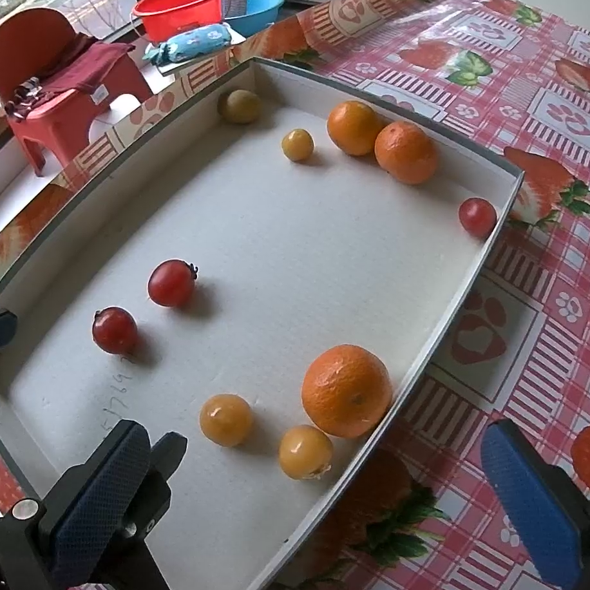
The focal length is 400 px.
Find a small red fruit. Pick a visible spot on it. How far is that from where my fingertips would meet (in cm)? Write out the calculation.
Where the fingertips would meet: pixel (317, 420), depth ~ 12.9 cm
Small red fruit: pixel (171, 285), depth ~ 18.6 cm
Forward = object depth - fingertip depth = 18.6 - 12.9 = 5.7 cm
Right of the fingertips ~ -7.1 cm
Down from the fingertips ~ -4.9 cm
Distance = sqrt(forward**2 + right**2 + down**2) = sqrt(5.7**2 + (-7.1)**2 + (-4.9)**2) = 10.3 cm
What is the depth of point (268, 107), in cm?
26.8
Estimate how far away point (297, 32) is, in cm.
29.2
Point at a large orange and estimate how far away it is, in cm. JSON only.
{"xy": [354, 125], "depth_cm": 22.0}
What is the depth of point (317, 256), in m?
0.211
